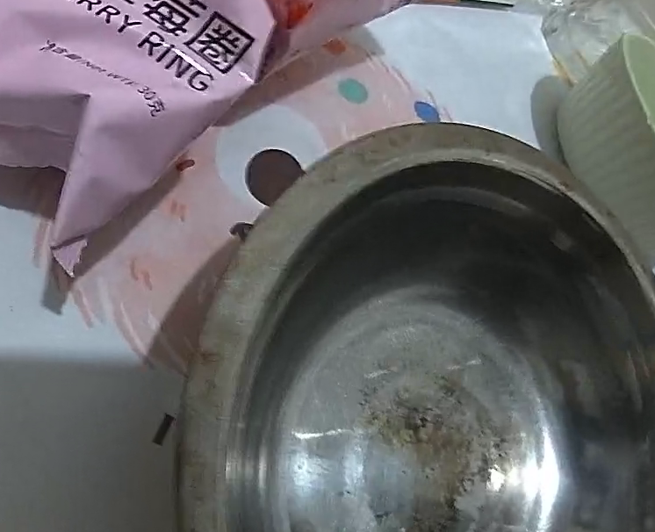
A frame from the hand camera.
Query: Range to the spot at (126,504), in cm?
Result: 12
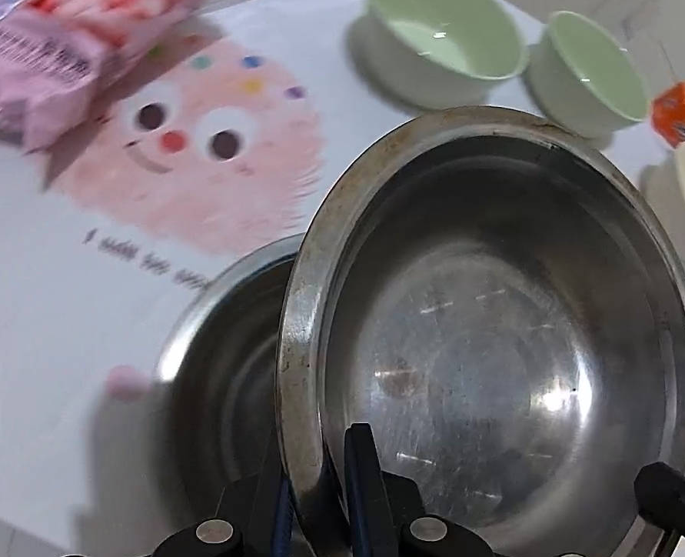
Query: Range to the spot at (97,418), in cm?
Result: 21
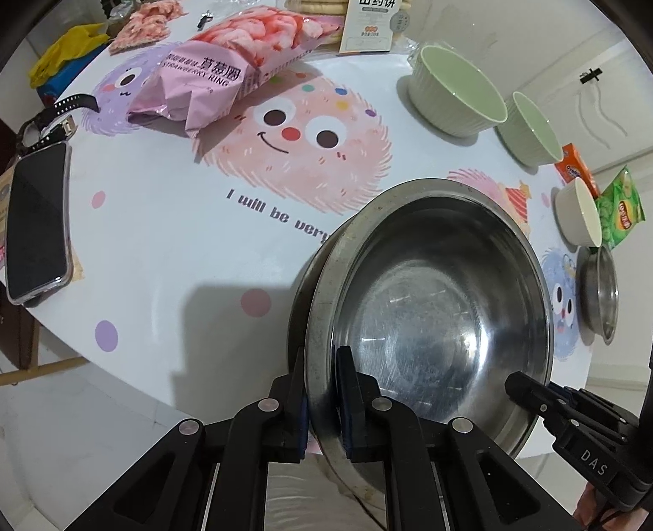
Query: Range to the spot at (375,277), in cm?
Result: 16
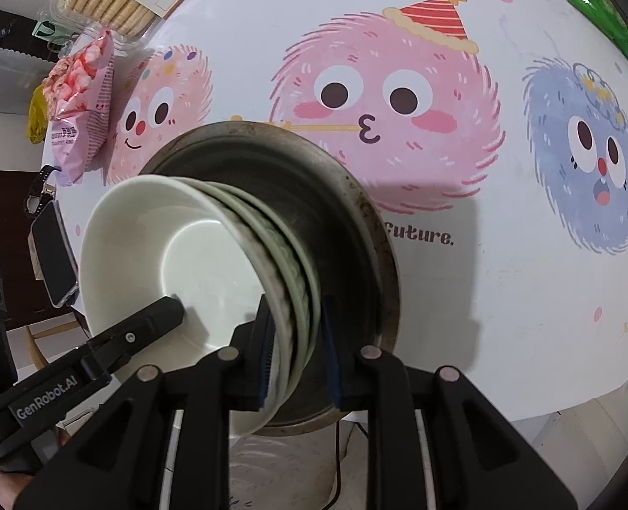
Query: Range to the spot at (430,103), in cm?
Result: 14
